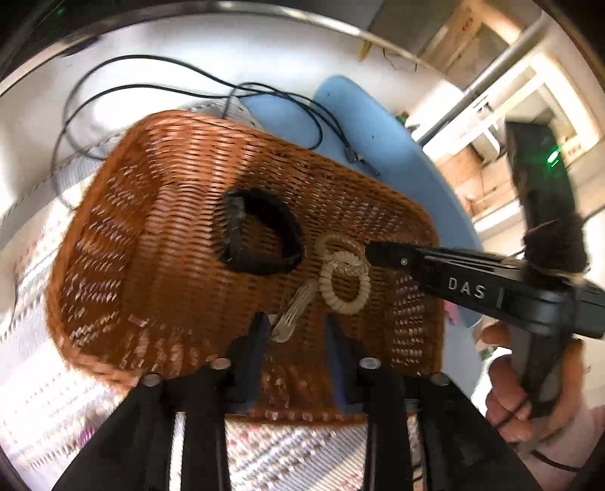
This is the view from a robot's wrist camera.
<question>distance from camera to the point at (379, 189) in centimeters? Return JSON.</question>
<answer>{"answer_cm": 19.3}</answer>
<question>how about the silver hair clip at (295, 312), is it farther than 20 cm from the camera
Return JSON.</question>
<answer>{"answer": false}</answer>
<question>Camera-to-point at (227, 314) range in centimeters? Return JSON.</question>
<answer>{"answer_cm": 16.3}</answer>
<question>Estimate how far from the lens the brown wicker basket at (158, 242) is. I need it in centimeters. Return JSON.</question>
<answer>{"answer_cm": 15.9}</answer>
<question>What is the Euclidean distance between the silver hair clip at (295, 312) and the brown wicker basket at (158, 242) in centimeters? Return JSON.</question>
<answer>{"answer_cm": 12.1}</answer>
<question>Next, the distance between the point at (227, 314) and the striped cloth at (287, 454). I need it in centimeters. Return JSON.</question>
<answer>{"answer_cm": 14.0}</answer>
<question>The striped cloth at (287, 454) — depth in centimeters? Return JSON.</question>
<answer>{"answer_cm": 15.2}</answer>
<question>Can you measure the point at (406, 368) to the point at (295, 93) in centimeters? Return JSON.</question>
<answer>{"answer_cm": 42.4}</answer>
